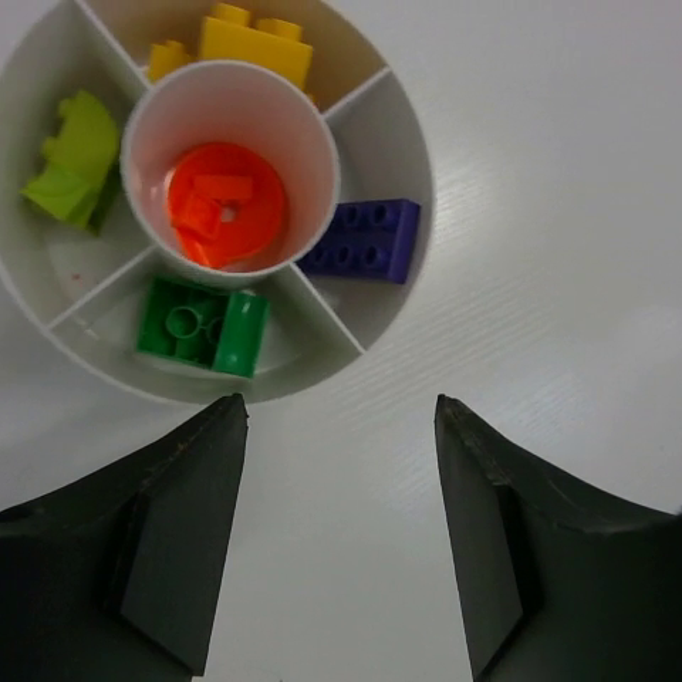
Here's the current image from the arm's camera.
Is the yellow brick @ (270, 46) less than 0.23 m away from the gripper tips or not? Answer yes or no.
Answer: Yes.
Sideways move to line up with the dark green lego, please. No need to be exact.
Answer: Left by 0.06 m.
How far away along the pointing direction is the round white divided dish @ (306, 340) from the gripper fingertips? No need to be exact.
Answer: Roughly 0.06 m.
How far is the dark green lego from me, looking through this camera? No need to be exact.
Answer: Roughly 0.23 m.
